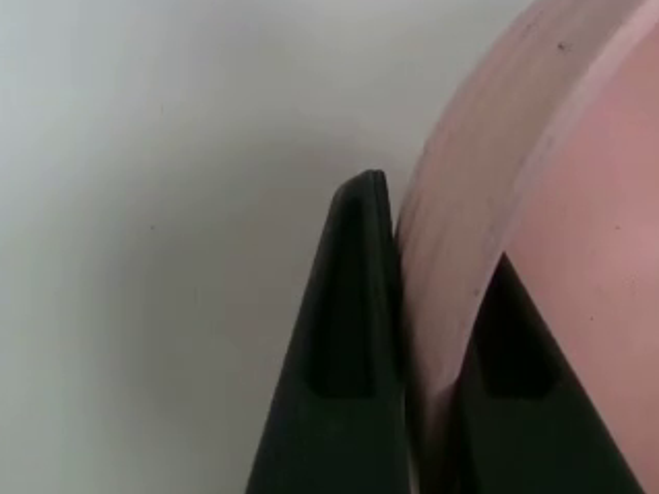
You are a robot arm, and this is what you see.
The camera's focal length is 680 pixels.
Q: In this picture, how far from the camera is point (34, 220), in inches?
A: 7.5 in
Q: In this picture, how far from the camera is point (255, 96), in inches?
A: 8.4 in
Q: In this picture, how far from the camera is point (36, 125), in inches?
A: 7.7 in
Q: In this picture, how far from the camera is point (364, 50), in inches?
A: 8.9 in
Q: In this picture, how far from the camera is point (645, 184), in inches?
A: 6.0 in
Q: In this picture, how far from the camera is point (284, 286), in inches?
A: 8.1 in
